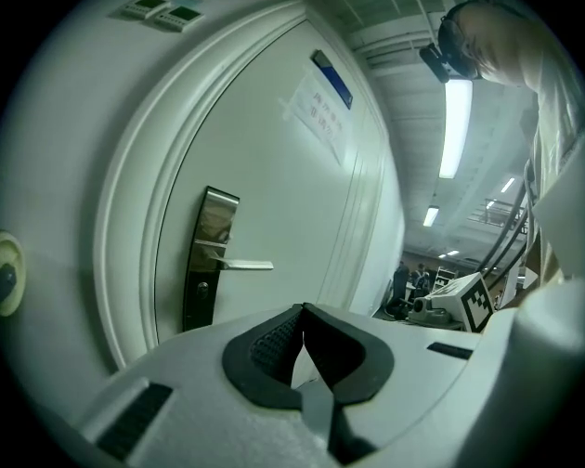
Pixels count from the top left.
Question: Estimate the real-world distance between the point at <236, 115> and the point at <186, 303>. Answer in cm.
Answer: about 40.5 cm

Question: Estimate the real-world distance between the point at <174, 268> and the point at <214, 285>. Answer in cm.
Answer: about 9.0 cm

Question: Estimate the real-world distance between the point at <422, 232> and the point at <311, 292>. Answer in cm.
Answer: about 385.5 cm

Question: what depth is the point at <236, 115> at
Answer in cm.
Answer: about 23.7 cm

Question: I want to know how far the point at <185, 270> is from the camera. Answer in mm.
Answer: about 234 mm

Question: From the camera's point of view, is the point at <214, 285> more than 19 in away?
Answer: no

